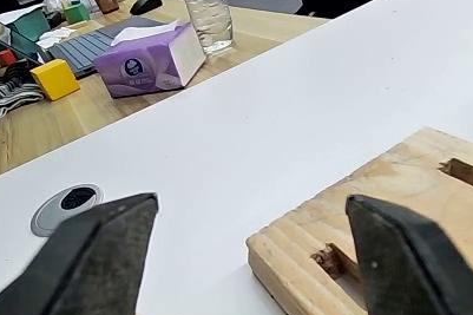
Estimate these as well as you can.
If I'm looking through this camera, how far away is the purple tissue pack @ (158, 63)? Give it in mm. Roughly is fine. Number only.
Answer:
453
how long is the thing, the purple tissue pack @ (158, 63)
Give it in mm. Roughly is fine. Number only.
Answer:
145
